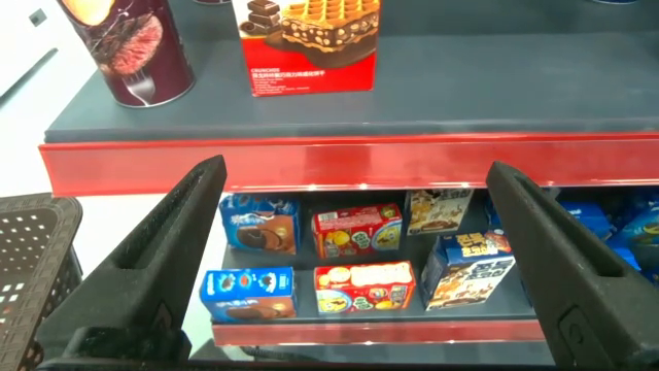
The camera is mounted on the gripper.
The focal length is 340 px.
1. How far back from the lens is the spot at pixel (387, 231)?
22.4 inches
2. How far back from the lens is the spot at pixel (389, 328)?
21.2 inches
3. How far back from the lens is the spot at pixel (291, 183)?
10.0 inches
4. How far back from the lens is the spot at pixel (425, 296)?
21.2 inches
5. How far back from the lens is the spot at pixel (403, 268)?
19.9 inches
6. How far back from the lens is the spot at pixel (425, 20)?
13.7 inches
